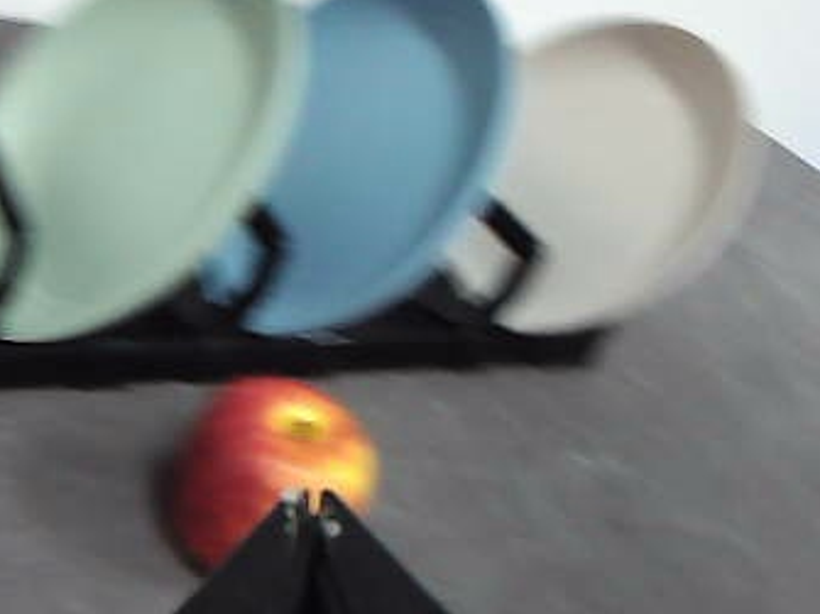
camera-to-apple distance: 0.404 metres
the apple L/R of the gripper: left
L/R of the pale green plate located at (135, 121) w.r.t. gripper: left
